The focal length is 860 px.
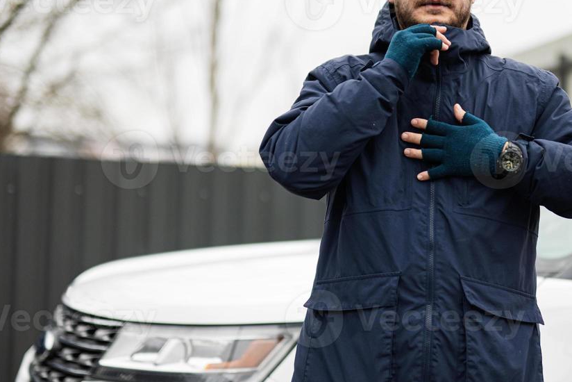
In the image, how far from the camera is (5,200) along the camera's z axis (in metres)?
5.61

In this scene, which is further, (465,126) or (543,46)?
(543,46)

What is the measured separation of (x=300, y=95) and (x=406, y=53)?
29 centimetres

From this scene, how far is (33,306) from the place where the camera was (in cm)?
563

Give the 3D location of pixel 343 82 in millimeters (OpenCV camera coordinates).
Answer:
(129, -243, 1927)

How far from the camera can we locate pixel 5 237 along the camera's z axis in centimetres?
562

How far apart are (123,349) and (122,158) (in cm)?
323

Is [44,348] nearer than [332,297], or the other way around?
[332,297]

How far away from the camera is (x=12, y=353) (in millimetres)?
5526

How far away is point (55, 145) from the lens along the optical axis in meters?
14.3

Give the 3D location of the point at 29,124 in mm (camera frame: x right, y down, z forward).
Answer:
(-3728, -971, 12943)

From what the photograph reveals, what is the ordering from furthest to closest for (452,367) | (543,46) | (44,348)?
(543,46) > (44,348) > (452,367)

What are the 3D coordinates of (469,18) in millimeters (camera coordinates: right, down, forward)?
(439, -413, 2027)

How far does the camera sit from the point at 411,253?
183 centimetres

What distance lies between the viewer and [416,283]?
182cm

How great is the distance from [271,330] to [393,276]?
834 millimetres

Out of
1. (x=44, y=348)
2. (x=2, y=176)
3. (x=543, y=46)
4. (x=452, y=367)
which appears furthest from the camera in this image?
(x=543, y=46)

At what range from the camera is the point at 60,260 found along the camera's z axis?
18.8 feet

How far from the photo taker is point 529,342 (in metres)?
1.86

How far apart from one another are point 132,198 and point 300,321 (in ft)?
11.5

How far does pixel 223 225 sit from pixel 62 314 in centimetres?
289

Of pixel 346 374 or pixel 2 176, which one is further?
pixel 2 176

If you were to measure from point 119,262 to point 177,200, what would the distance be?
225cm
